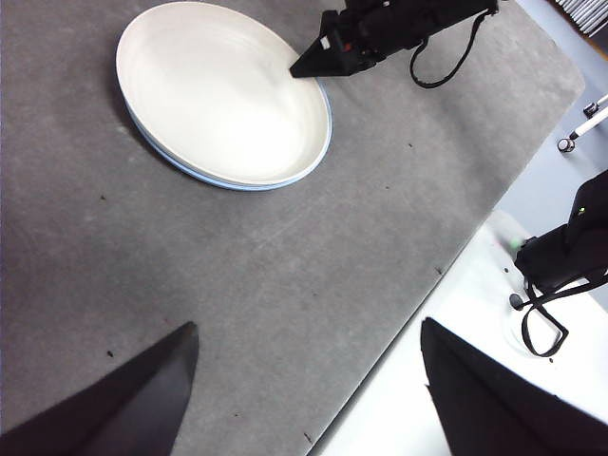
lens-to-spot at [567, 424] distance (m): 0.071
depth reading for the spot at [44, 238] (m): 0.314
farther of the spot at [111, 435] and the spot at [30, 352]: spot at [30, 352]
